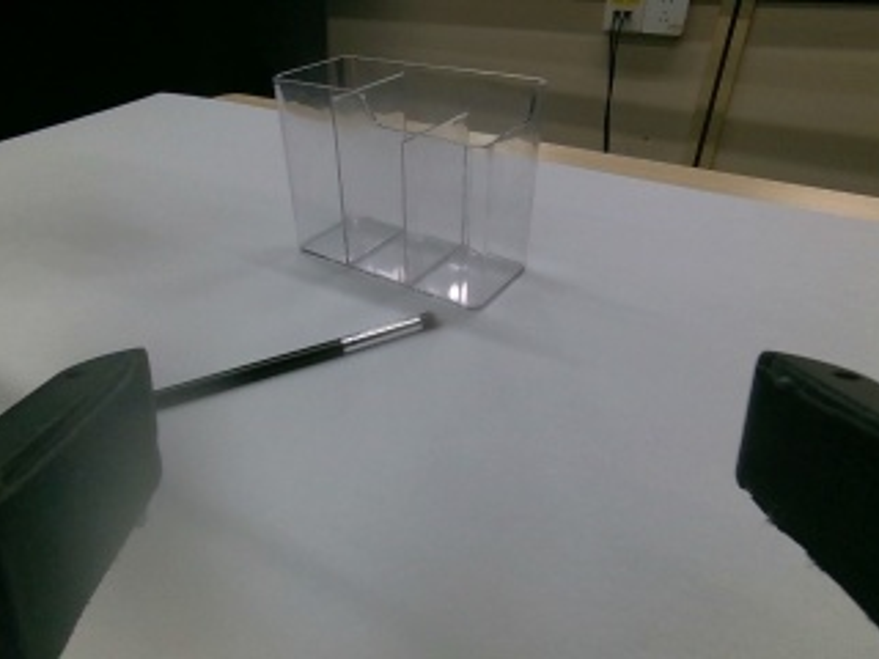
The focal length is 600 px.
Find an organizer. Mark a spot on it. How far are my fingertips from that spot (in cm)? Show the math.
Where the fingertips would meet: at (439, 362), depth ≈ 11.2 cm
Organizer: at (410, 135), depth ≈ 26.9 cm
Forward = object depth − fingertip depth = 26.9 − 11.2 = 15.7 cm
Right of the fingertips ≈ 0.0 cm
Down from the fingertips ≈ -9.3 cm
Straight-line distance = √(forward² + right² + down²) = √(15.7² + 0.0² + (-9.3)²) = 18.2 cm
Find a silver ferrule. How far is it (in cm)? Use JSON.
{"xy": [410, 325], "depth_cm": 28.6}
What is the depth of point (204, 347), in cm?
28.5
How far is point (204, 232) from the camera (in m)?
0.388
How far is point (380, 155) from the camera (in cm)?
28.5
